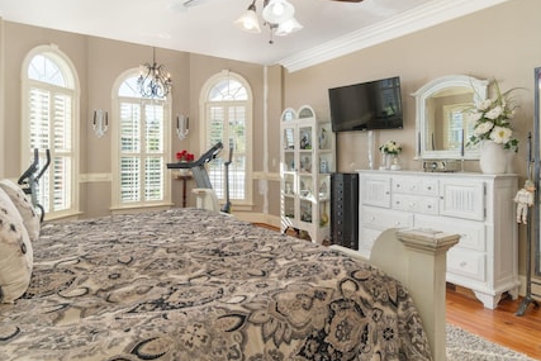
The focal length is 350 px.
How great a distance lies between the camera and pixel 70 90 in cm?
509

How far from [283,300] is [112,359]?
20.0 inches

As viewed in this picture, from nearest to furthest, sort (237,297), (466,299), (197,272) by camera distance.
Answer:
(237,297), (197,272), (466,299)

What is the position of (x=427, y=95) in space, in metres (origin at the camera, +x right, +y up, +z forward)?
(1.67, 0.91, 3.70)

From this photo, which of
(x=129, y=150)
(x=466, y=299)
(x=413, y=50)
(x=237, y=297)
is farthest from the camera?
(x=129, y=150)

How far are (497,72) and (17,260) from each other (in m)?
3.80

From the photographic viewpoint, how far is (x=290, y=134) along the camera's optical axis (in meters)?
5.27

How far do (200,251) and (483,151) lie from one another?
105 inches

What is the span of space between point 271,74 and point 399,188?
331 cm

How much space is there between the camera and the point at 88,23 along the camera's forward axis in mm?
3885

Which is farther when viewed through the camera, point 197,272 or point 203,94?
point 203,94

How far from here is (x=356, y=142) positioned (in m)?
4.70

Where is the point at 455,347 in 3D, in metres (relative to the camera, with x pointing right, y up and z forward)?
(1.18, -1.06, 2.34)

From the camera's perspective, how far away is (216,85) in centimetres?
618

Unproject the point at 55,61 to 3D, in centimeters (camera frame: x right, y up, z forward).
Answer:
(-318, 176, 493)

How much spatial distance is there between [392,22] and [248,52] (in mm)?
2095

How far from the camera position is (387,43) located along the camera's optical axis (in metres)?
4.13

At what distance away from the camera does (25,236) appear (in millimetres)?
1319

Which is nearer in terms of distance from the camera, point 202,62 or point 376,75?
point 376,75

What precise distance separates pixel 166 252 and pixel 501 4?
356cm

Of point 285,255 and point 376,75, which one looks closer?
point 285,255

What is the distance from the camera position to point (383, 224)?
3.83m

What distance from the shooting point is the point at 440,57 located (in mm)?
3628
